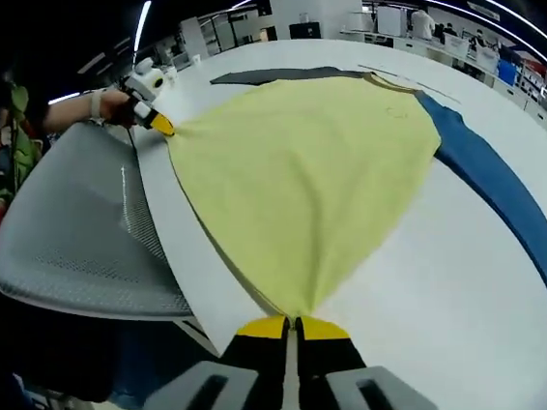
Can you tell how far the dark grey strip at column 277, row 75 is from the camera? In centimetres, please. 41.7cm
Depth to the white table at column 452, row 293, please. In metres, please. 0.088m
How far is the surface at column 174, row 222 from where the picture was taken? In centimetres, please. 18.4cm
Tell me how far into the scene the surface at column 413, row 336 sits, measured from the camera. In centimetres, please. 8.2cm
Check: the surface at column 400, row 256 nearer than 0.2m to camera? yes
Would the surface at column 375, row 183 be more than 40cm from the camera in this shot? no
